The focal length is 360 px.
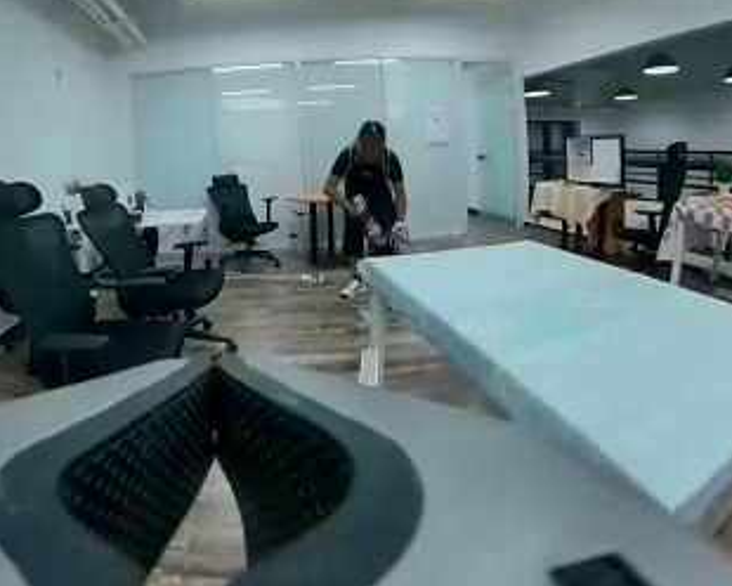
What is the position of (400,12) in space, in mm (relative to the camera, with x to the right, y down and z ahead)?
(733, -3479, 3893)

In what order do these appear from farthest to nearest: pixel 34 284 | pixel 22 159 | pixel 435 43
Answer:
pixel 435 43 → pixel 22 159 → pixel 34 284

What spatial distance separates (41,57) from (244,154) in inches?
99.60

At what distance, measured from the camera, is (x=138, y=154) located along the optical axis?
3.42 meters

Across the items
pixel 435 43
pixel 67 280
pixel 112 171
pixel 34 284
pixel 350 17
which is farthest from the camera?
pixel 435 43

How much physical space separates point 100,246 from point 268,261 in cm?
238.5

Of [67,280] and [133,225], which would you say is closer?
[67,280]

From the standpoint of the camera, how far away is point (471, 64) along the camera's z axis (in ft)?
14.98

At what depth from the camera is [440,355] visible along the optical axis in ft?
7.49

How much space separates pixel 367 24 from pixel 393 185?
2.68 metres

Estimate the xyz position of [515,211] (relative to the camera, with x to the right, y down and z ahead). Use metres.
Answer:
(2.270, -1.092, 5.490)

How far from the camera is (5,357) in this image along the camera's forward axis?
4.959ft

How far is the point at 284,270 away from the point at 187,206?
4.964ft

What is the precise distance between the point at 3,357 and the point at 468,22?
621.6 centimetres

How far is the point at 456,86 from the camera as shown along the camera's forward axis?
448.1 cm

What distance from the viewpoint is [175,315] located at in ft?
6.39

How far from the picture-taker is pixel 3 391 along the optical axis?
1.29 m

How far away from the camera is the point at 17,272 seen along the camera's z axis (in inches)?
35.38

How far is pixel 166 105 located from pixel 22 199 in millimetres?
3161

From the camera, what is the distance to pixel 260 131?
3822mm

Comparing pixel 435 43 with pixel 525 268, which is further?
pixel 435 43

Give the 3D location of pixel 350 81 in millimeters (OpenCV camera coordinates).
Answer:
(-35, -2553, 3993)

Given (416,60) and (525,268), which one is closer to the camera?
(525,268)
